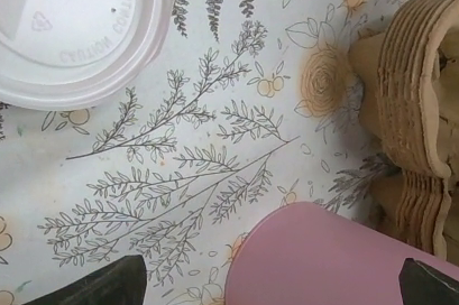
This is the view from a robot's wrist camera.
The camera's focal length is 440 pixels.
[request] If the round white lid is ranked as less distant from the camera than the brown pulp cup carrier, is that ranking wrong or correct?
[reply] correct
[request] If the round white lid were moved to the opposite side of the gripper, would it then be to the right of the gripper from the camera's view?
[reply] yes
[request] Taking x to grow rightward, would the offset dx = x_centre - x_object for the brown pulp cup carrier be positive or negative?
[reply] negative
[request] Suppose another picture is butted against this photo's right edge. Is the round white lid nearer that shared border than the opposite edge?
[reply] no
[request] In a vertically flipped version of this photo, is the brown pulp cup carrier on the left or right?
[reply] right
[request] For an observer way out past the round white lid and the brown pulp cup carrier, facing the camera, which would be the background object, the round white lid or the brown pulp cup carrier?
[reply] the round white lid
